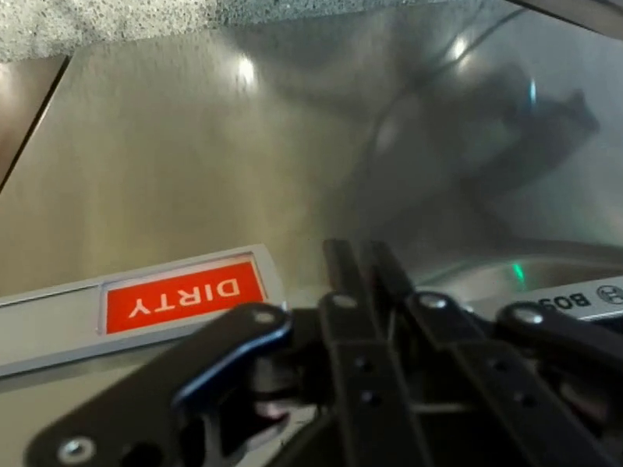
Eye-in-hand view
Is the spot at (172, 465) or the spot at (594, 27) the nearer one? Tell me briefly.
The spot at (172, 465), I think.
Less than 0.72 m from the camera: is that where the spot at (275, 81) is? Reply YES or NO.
YES
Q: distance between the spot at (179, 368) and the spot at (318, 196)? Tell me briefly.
About 0.258 m, straight-line.
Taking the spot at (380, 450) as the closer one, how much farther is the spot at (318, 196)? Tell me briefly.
I'd say 0.277 m.
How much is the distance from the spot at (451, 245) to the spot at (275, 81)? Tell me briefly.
roughly 0.313 m
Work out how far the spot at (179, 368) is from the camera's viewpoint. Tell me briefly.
About 0.102 m.
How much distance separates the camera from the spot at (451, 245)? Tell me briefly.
I'd say 0.304 m.
